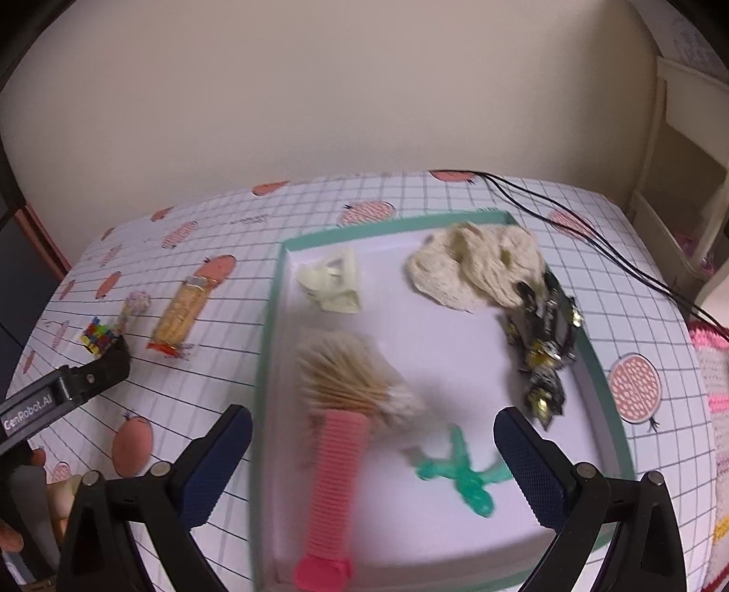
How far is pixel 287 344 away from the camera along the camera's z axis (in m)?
0.230

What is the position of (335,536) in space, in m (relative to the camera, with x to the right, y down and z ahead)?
(-0.016, 0.120, 0.110)

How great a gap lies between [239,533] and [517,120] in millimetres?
568

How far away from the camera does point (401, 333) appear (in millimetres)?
220

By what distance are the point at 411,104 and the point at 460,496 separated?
0.462 metres

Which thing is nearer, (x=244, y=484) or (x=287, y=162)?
(x=244, y=484)

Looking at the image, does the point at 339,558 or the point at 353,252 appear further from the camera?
the point at 353,252

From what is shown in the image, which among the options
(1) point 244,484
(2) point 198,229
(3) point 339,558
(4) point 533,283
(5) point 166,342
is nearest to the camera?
(3) point 339,558

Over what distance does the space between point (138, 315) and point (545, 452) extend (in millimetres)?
426

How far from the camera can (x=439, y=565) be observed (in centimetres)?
10.9

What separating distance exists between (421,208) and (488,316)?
6.78 inches

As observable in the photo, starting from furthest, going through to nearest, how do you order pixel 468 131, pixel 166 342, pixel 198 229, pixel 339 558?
pixel 198 229 → pixel 468 131 → pixel 166 342 → pixel 339 558

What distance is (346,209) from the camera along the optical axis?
0.358 metres

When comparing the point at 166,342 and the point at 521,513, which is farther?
the point at 166,342

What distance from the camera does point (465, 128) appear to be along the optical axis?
37.0 centimetres

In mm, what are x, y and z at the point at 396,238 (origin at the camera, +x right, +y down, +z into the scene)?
(31, -57, 285)

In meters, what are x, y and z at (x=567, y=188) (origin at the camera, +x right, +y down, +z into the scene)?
(0.301, -0.170, 0.341)

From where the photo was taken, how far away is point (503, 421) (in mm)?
88

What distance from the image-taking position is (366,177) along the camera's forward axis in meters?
0.411

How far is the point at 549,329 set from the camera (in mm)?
164

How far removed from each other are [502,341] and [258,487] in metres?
0.199

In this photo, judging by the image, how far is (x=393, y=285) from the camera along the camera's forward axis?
0.832 ft

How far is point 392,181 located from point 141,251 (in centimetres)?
46.1
